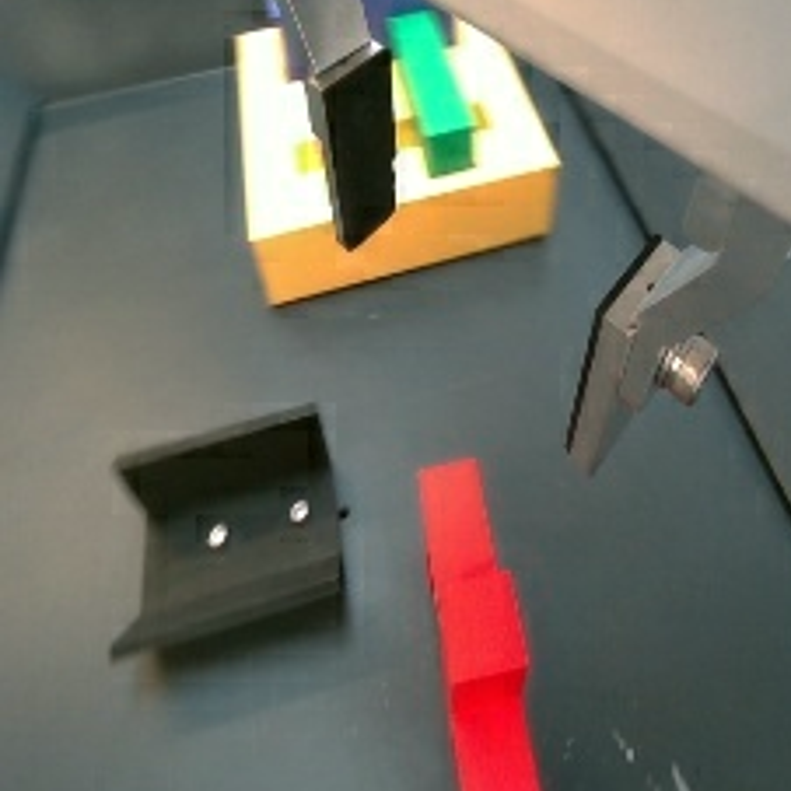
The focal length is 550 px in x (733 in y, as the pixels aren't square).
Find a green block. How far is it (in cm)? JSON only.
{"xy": [446, 120], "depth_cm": 39.3}
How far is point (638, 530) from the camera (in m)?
0.34
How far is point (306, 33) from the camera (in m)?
0.14
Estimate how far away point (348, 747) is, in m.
0.29
